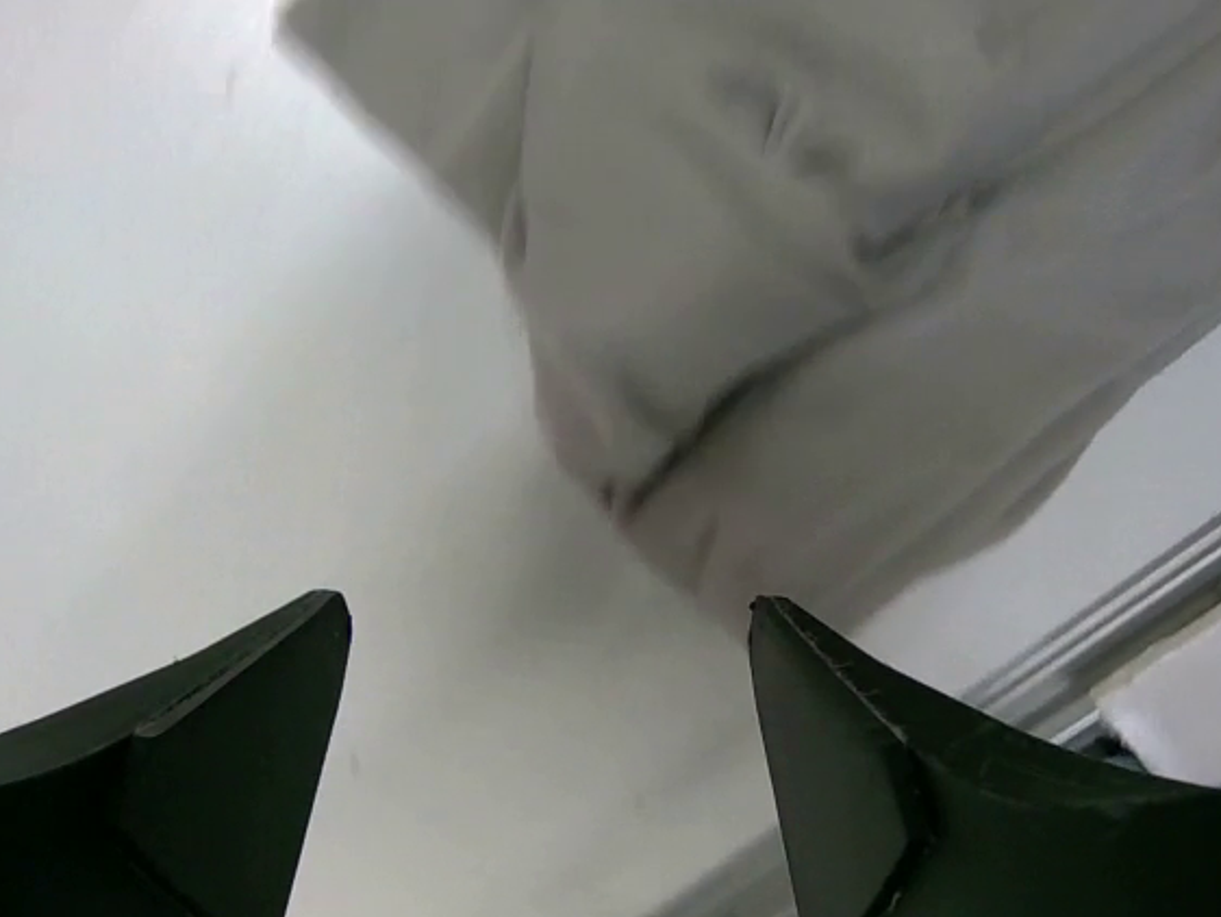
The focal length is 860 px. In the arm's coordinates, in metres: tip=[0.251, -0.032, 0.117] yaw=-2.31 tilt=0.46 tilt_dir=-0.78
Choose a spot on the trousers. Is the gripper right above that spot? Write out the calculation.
Trousers: at (852, 294)
Spot straight below the gripper: (552, 421)
Error right in the picture ≈ 0.080 m
Error up in the picture ≈ 0.038 m
Picture right, in the arm's axes = (cos(yaw), sin(yaw)) = (cos(-2.31), sin(-2.31)) = (-0.674, -0.739)
Picture up, in the arm's axes = (-sin(yaw), cos(yaw)) = (0.739, -0.674)
Move = error right · picture right + error up · picture up = 0.080 · (-0.674, -0.739) + 0.038 · (0.739, -0.674) = (-0.026, -0.085) m
Goal = tip + move = (0.251, -0.032) + (-0.026, -0.085) = (0.225, -0.117) m
Length of the move = √((-0.026)² + (-0.085)²) = 0.089 m
Lined up (within 0.02 m)? 0.089 ≥ 0.02, so no
